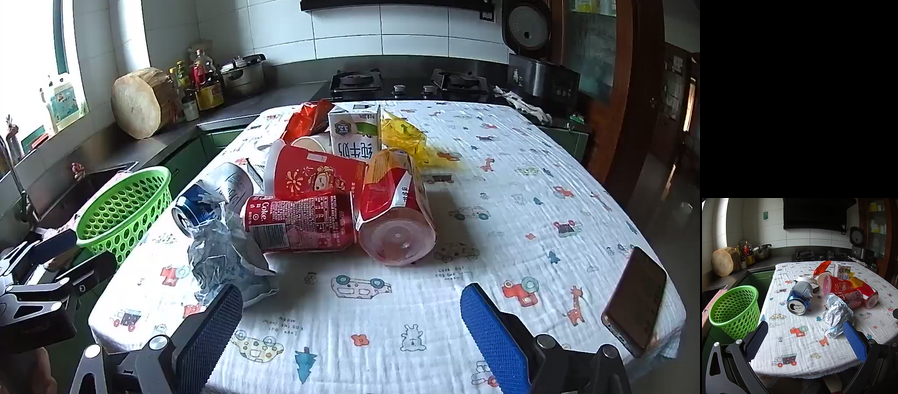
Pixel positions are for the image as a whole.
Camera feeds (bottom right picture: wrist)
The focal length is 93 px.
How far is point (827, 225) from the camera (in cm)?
98.8
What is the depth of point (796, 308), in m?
0.260
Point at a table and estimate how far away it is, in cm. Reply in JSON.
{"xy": [798, 366], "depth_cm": 14.8}
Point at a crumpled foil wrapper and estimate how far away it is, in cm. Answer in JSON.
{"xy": [836, 315], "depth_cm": 18.9}
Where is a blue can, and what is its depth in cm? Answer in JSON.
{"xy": [799, 298], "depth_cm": 25.2}
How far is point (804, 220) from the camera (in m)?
0.913
